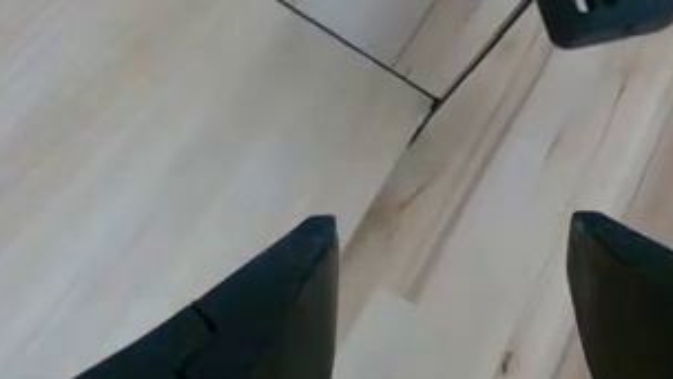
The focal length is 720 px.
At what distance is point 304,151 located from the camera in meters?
0.313

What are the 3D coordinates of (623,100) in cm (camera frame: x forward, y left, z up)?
(39.4, -16.3, 5.0)

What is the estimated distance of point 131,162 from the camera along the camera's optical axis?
302 millimetres

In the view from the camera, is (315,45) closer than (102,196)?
No

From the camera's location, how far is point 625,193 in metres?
0.381

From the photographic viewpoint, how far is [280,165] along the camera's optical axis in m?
0.311

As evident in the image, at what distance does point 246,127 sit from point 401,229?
97 mm

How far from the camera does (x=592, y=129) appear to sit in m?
0.387

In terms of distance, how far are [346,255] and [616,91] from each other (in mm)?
182

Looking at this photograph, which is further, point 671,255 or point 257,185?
point 257,185

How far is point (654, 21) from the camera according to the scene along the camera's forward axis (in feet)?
0.861

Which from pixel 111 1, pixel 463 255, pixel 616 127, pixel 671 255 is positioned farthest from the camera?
pixel 616 127

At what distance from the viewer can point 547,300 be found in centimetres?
36.0

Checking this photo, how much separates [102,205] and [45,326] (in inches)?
1.96

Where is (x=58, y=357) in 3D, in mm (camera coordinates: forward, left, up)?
(282, 103, -62)

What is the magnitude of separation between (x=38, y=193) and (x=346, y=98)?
132mm

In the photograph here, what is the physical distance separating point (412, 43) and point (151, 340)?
0.332 metres

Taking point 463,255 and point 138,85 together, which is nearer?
point 138,85

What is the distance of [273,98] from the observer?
31.7 centimetres

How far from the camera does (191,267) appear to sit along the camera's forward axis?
0.296 m

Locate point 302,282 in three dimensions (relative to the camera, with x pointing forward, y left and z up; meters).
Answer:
(0.082, 0.004, -0.010)

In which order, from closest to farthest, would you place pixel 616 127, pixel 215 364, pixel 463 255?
1. pixel 215 364
2. pixel 463 255
3. pixel 616 127

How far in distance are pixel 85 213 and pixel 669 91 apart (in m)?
0.318
